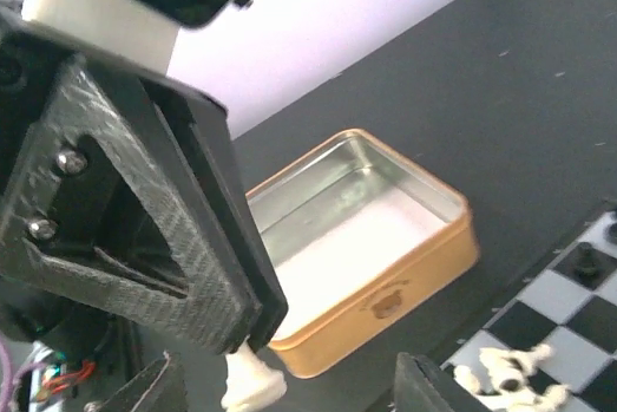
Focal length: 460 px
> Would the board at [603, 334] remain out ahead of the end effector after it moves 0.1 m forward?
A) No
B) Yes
B
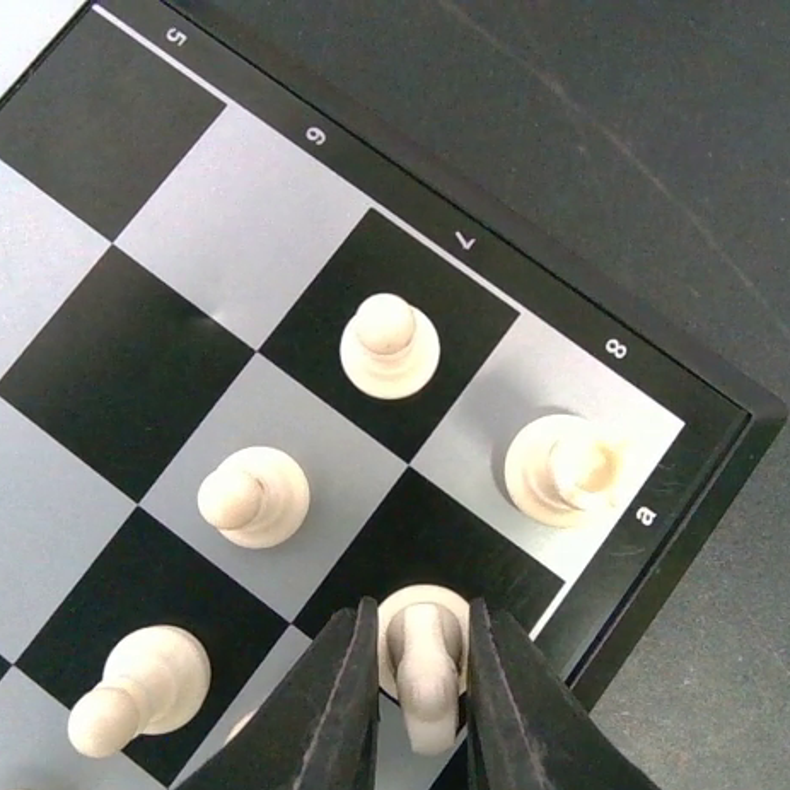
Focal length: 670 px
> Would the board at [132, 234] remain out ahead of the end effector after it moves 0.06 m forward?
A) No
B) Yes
A
